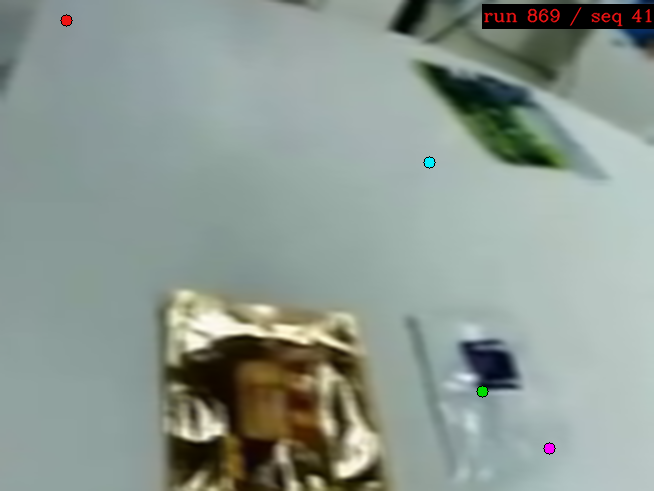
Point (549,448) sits 17.0 cm from the camera.
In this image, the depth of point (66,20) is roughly 23.9 cm.
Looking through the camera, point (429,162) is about 27.2 cm away.
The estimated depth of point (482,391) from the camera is 17.5 cm.
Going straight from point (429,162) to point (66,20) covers 21.8 cm.
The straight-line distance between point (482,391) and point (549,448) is 3.7 cm.
